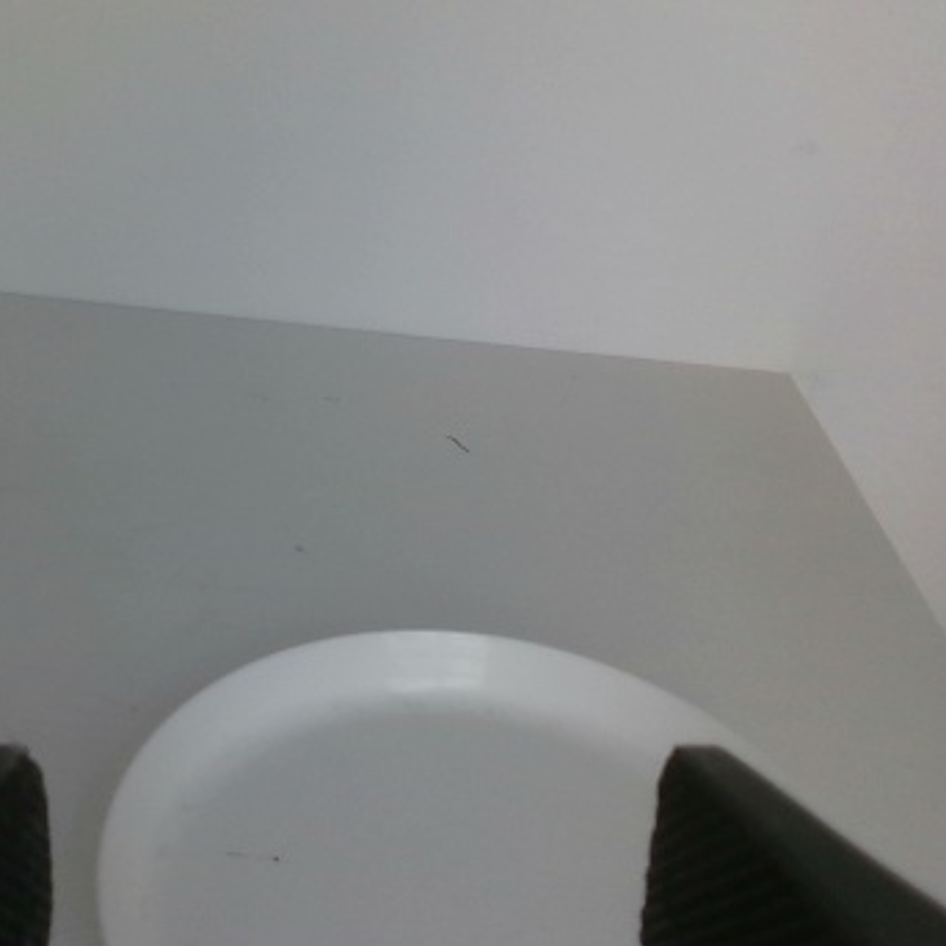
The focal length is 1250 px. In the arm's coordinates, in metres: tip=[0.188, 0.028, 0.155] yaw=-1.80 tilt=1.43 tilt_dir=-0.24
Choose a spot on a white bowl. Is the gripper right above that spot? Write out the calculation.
White bowl: at (517, 801)
Spot straight below the gripper: below the image
Error right in the image ≈ 0.069 m
Error up in the image ≈ 0.184 m
Image right, in the arm's axes = (cos(yaw), sin(yaw)) = (cos(-1.80), sin(-1.80)) = (-0.227, -0.974)
Image up, in the arm's axes = (-sin(yaw), cos(yaw)) = (0.974, -0.227)
Move = error right * image right + error up * image up = 0.069 * (-0.227, -0.974) + 0.184 * (0.974, -0.227) = (0.164, -0.109) m
Goal = tip + move = (0.188, 0.028) + (0.164, -0.109) = (0.352, -0.081) m
Distance to move = sqrt(0.164^2 + (-0.109)^2) = 0.197 m
Lined up (within 0.02 m)? 0.197 >= 0.02, so no
